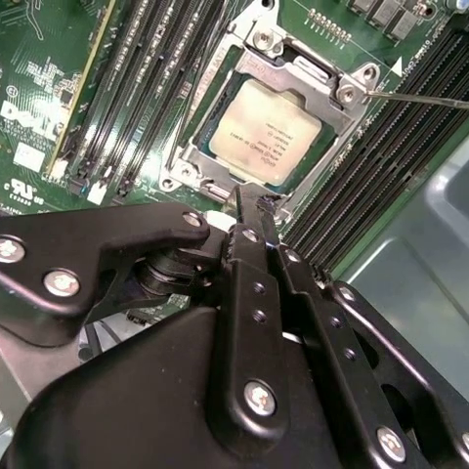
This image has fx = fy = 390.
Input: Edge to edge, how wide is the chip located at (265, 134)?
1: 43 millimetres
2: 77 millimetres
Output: 1: 43 millimetres
